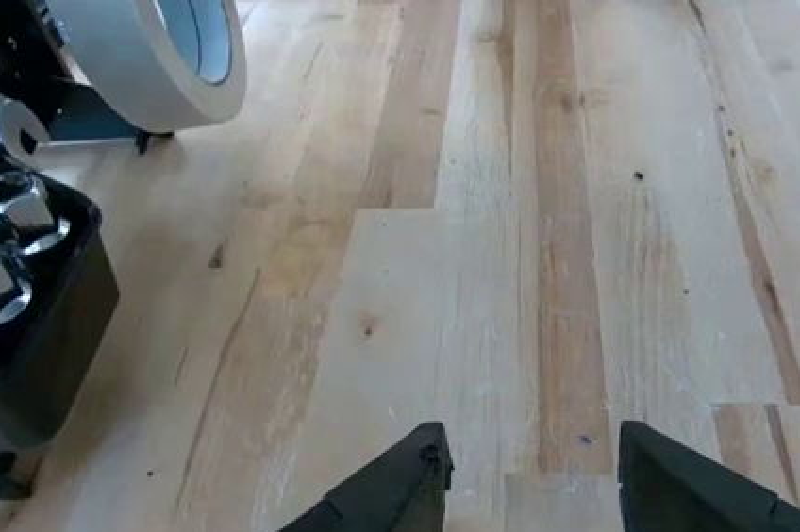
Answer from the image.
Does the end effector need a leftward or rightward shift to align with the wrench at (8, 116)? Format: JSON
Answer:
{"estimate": "left"}
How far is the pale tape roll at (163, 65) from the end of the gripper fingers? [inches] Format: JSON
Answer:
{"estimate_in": 10.4}
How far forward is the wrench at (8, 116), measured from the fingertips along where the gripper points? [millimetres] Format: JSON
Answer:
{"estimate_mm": 169}
